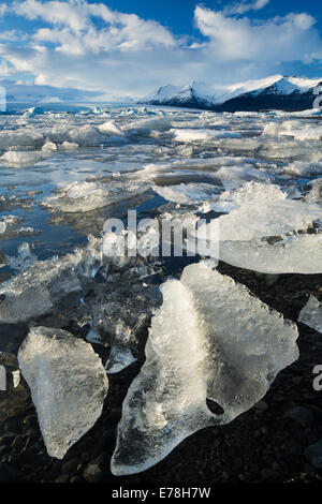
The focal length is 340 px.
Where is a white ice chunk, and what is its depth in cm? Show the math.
Pixel: (199, 365)
Edge pixels: (115, 474), (252, 296)
Size in pixels = √((252 - 115)² + (474 - 296)²) = 225 px
Physical size ≈ 55.0 cm
Depth = focal length × physical size / size in pixels = 340 × 55.0 / 225 = 83.1 cm
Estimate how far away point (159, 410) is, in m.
0.764
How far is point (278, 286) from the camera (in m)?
1.189
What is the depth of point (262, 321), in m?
0.912
